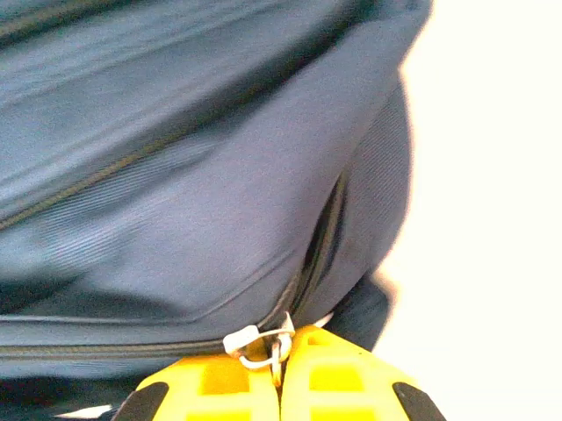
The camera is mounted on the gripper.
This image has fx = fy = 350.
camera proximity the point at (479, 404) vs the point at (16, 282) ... the point at (16, 282)
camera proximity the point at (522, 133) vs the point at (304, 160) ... the point at (304, 160)
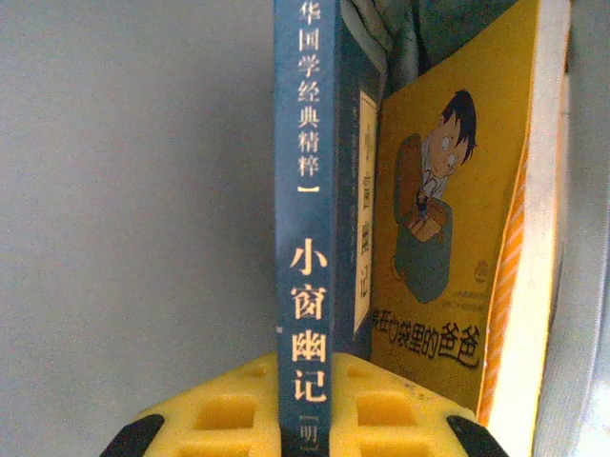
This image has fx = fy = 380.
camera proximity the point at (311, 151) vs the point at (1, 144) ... the point at (311, 151)
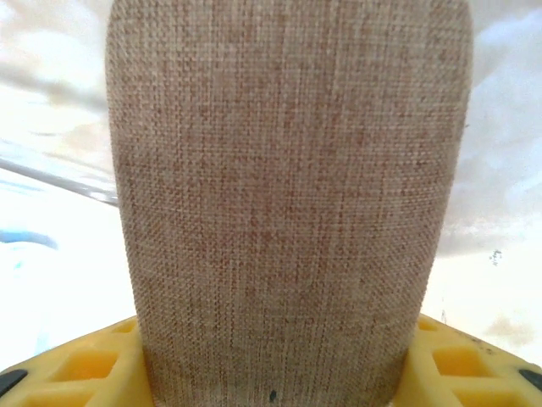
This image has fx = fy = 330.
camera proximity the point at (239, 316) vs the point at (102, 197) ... the point at (239, 316)
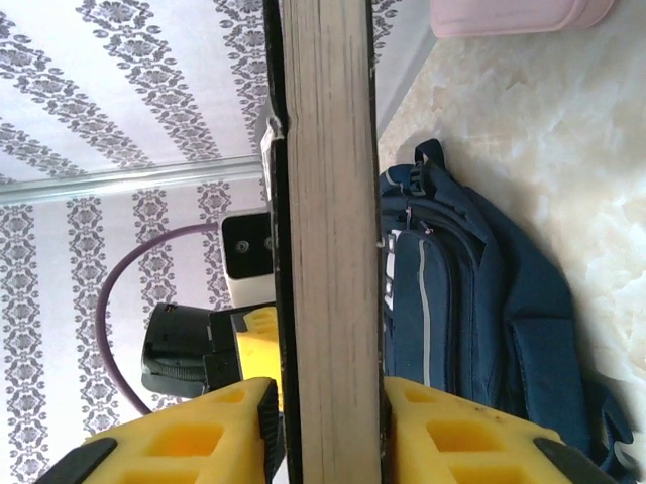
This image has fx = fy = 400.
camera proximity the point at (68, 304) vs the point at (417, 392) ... the point at (417, 392)
